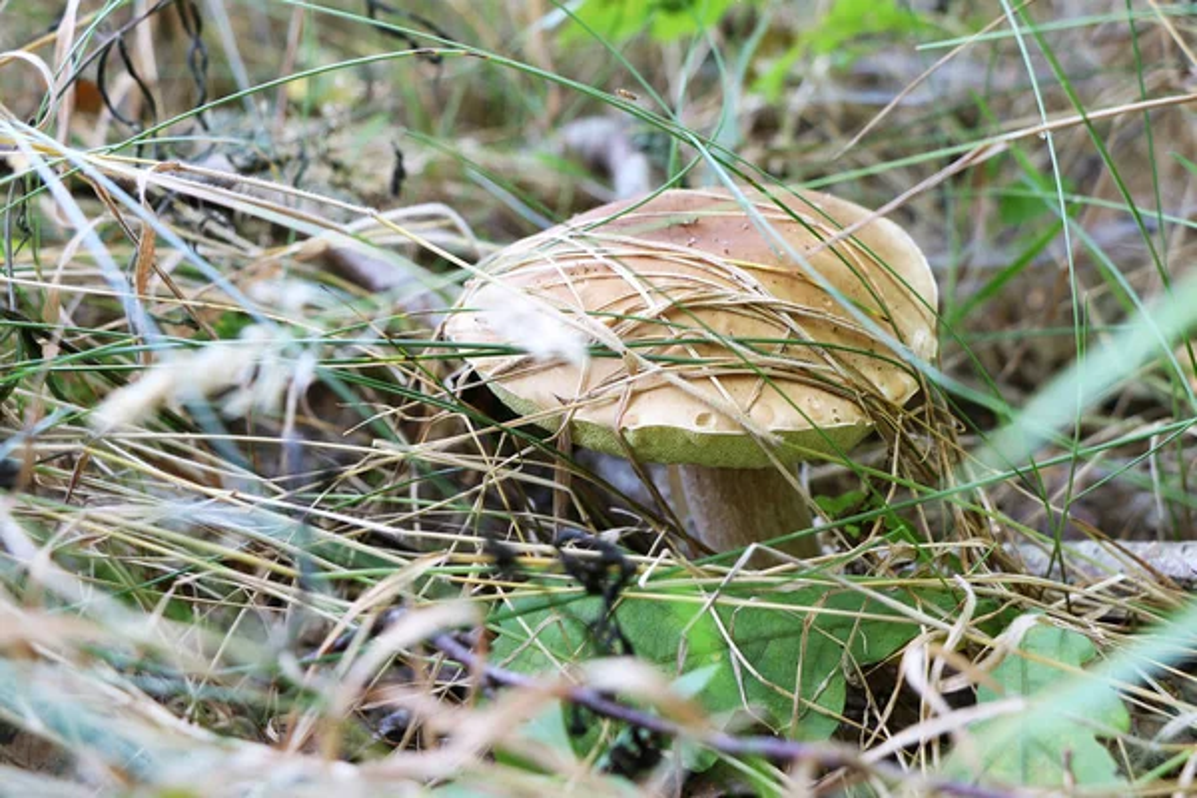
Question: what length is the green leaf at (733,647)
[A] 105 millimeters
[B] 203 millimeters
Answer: A

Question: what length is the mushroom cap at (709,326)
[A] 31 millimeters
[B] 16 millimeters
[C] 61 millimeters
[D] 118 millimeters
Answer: D

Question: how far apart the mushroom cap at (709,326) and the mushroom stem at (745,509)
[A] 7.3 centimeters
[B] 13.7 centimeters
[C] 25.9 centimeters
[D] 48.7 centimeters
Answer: A

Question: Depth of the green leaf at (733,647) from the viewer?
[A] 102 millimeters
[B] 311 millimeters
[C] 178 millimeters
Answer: B

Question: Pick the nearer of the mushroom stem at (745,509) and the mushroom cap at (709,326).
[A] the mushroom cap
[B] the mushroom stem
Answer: A

